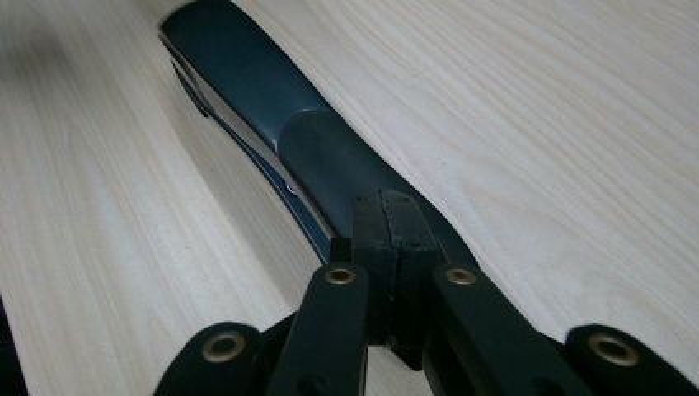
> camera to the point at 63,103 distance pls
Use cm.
Depth: 24.5 cm.
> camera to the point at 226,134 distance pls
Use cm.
Depth: 22.5 cm.
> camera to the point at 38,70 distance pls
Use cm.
Depth: 25.9 cm.
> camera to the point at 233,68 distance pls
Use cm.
Depth: 17.2 cm.
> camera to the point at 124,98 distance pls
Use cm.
Depth: 24.3 cm.
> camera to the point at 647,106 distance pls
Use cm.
Depth: 21.3 cm.
